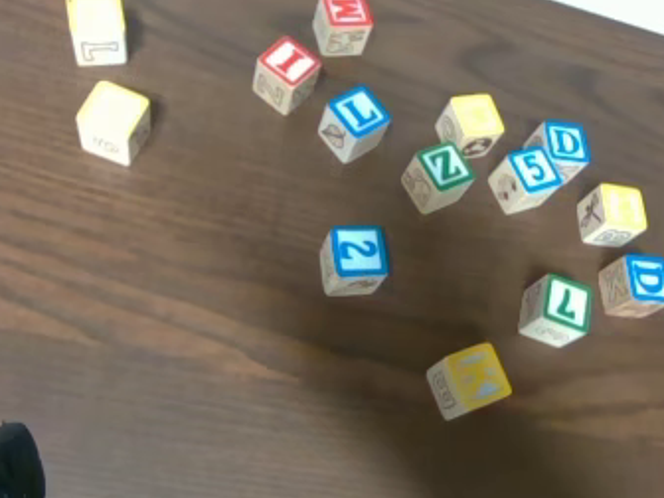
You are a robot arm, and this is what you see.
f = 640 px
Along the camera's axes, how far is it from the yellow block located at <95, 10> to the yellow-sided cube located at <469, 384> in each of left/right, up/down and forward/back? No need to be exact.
21 centimeters to the right, 21 centimeters down, 4 centimeters back
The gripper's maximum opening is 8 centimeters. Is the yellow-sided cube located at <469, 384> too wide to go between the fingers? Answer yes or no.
No
